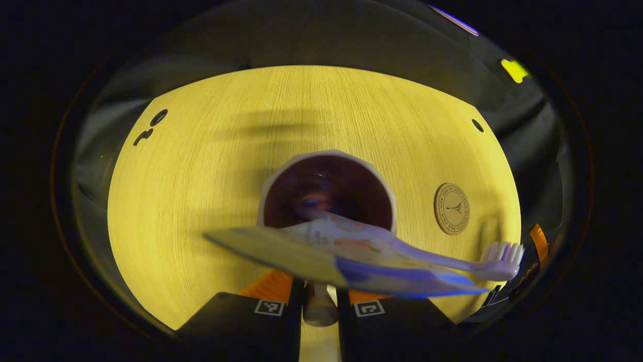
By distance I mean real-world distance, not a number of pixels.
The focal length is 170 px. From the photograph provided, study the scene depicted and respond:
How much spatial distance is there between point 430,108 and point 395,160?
0.221 metres

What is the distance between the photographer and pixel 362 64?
0.275 metres

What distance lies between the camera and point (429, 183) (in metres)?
0.208

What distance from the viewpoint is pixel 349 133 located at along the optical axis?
0.730 ft

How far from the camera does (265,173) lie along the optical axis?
0.608 feet

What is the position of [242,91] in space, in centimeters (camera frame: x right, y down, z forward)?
(-14.1, -18.5, 23.5)

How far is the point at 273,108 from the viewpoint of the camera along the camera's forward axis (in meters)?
0.224

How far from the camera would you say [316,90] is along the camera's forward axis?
0.251m

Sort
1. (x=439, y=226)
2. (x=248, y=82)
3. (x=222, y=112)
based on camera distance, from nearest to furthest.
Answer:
1. (x=439, y=226)
2. (x=222, y=112)
3. (x=248, y=82)

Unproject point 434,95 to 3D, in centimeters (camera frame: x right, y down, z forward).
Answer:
(30.1, -26.6, 31.2)

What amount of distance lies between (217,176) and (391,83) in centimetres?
39.8

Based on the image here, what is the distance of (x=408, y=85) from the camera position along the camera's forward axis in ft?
0.997

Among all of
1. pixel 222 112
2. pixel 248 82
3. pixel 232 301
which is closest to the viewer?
pixel 232 301

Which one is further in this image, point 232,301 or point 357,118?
point 357,118

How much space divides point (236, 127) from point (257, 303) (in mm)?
233

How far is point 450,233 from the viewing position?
0.181m

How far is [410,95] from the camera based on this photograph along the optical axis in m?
0.287

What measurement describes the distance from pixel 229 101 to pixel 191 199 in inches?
7.57

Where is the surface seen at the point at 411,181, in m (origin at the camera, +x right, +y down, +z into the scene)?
(0.123, 0.000, 0.205)

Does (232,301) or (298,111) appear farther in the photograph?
(298,111)

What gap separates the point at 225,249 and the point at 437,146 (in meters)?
0.357

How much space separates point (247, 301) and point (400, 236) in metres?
0.179

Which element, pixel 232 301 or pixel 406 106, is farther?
pixel 406 106
